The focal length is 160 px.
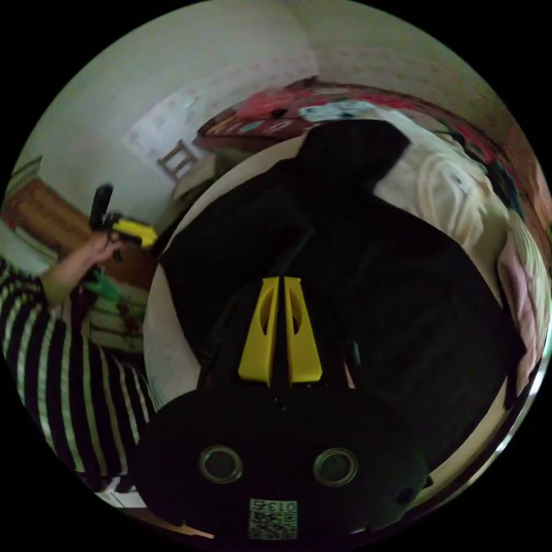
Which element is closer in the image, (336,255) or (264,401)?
(264,401)

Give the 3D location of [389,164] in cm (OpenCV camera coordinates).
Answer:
(21.7, -22.7, 21.9)

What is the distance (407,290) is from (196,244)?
18.02 inches

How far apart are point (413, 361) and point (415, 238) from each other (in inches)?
7.65

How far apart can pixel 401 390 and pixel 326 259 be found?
9.57 inches

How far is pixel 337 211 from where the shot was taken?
0.282 m

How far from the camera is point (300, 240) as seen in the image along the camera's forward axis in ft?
0.951

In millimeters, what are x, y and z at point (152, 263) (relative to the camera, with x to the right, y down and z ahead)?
(-1739, -246, 1855)

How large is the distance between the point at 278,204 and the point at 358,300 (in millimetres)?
253

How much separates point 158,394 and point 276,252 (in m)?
0.460

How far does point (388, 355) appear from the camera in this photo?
0.608ft

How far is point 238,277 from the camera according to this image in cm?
30.6

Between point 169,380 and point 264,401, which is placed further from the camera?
point 169,380

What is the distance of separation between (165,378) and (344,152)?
0.658 metres

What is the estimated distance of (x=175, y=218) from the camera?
1.914 m

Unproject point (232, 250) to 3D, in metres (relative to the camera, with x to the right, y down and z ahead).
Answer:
(-0.096, -0.066, 0.333)

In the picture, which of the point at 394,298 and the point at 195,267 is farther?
the point at 195,267

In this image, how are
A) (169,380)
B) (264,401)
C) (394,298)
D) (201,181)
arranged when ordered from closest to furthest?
(264,401)
(394,298)
(169,380)
(201,181)

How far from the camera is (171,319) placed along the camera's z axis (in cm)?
34.3

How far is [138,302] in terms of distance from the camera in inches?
41.34

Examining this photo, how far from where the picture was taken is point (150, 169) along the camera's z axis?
124.8 cm

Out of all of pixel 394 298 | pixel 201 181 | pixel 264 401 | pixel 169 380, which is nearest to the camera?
pixel 264 401

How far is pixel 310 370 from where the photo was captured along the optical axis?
60 mm
